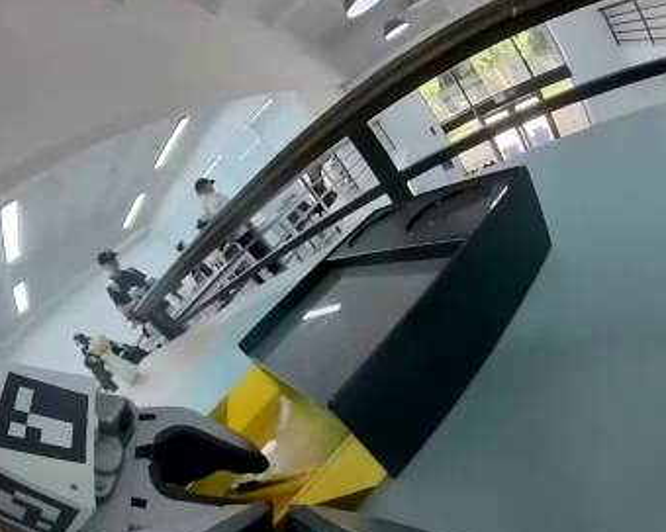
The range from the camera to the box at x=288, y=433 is 23.3 cm.
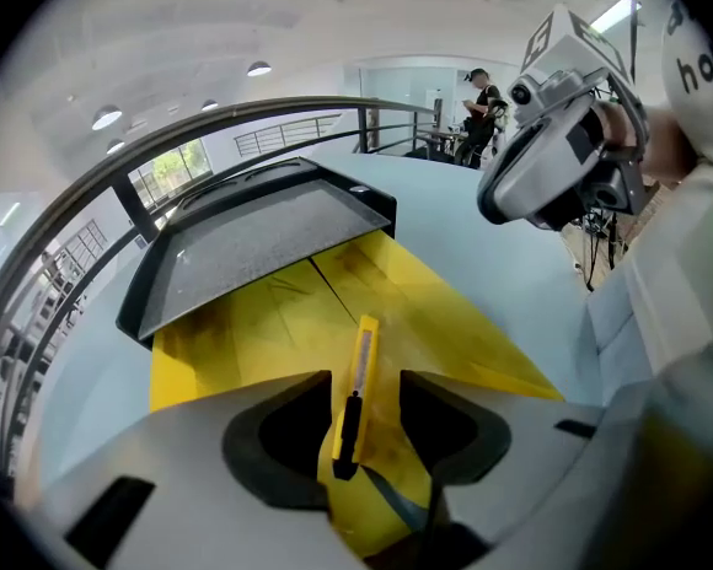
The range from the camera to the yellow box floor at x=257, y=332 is 14.0 cm.
